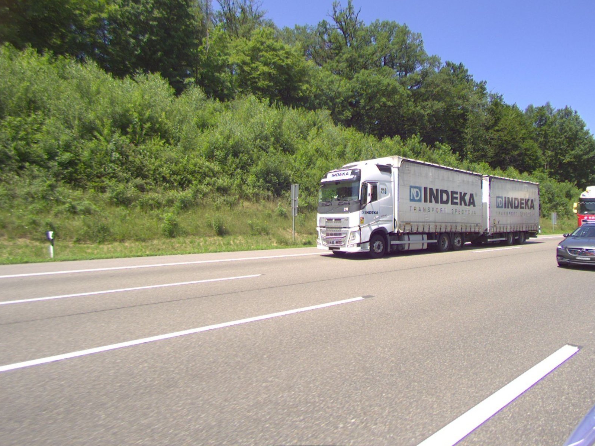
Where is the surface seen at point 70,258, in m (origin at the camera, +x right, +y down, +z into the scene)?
(-8.05, 1.20, 13.47)

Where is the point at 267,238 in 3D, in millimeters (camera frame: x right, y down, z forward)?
(-1712, 871, 21701)

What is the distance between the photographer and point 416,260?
1339 cm

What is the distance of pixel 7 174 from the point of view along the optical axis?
17026 mm

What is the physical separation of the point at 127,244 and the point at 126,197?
11.0 feet

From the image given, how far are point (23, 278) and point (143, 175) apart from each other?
1261 centimetres

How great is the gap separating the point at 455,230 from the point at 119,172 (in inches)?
695

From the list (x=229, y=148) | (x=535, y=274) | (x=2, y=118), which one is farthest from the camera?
(x=229, y=148)

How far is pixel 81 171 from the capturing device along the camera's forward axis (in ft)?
63.0

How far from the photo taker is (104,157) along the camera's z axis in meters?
20.4

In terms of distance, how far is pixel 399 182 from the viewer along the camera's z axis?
49.8ft

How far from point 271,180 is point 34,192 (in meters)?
13.7

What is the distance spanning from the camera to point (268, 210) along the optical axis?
78.9ft

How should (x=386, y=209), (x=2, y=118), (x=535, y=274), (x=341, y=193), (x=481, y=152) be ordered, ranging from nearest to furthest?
(x=535, y=274), (x=386, y=209), (x=341, y=193), (x=2, y=118), (x=481, y=152)

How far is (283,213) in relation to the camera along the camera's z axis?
2481 centimetres

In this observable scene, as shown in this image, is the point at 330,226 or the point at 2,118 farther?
the point at 2,118

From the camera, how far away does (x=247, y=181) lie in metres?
25.2

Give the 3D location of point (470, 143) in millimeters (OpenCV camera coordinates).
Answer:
(33366, -14707, 69635)

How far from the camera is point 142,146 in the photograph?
71.7 feet

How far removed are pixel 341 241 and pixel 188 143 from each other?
50.2ft

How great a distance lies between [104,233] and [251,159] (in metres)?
12.7

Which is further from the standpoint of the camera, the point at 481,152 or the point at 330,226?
the point at 481,152
